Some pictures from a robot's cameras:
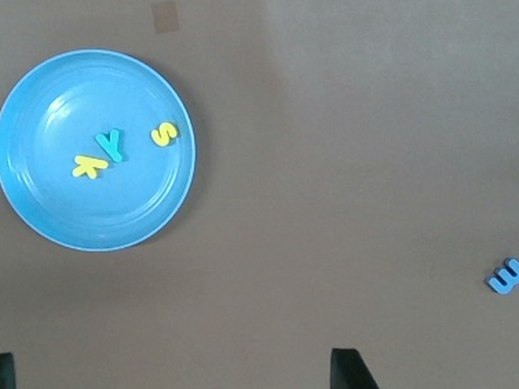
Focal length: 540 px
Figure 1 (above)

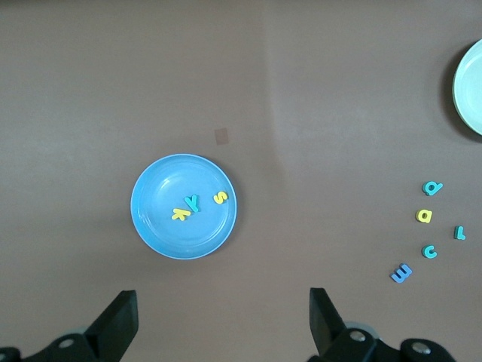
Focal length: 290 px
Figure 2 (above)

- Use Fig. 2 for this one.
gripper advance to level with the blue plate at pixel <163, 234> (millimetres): 396
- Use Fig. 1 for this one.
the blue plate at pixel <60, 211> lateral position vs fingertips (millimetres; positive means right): -142
